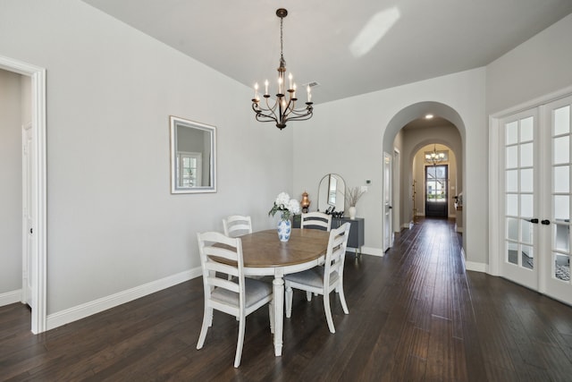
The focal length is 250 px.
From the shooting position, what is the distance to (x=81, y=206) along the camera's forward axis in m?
2.44

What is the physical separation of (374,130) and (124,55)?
3983mm

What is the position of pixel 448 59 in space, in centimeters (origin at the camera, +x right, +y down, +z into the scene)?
(228, -185, 350)

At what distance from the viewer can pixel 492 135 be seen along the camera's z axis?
11.8 feet

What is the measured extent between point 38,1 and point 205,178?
2295 mm

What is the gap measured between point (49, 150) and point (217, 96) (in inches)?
87.8

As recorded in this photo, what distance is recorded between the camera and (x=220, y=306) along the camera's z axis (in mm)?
1925

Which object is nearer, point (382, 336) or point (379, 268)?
point (382, 336)

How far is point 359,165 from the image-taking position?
4.88 meters

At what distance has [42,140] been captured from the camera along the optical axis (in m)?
2.19

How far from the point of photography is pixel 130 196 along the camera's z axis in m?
2.80

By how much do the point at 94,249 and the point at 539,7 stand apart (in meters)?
5.12

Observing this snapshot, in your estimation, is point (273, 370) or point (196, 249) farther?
point (196, 249)

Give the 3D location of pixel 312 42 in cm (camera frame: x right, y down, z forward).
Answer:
(33, -183, 307)

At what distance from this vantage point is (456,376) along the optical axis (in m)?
1.68

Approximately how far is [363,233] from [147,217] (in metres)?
3.64

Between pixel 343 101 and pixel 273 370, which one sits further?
pixel 343 101

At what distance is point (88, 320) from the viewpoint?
2404mm

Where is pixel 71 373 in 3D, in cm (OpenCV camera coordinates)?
(-149, 126, 172)

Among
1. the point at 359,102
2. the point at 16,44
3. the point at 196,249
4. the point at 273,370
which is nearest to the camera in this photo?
the point at 273,370

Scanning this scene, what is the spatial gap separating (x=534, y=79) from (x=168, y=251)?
16.4 ft

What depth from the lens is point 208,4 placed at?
96.0 inches

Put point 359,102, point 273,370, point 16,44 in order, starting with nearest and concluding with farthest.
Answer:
point 273,370 < point 16,44 < point 359,102
